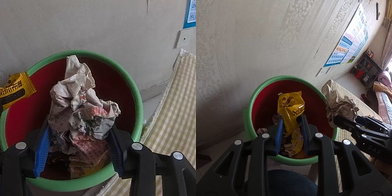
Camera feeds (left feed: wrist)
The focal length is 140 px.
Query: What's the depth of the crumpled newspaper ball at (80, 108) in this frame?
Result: 9.4 cm
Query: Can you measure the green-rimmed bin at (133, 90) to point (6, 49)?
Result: 30.5 cm
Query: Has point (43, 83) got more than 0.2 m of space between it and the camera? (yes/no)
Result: Yes
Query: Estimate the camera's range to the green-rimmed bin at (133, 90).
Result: 21.8 cm
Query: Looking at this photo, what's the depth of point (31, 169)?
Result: 6.3 cm
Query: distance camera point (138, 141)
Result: 18.3 cm
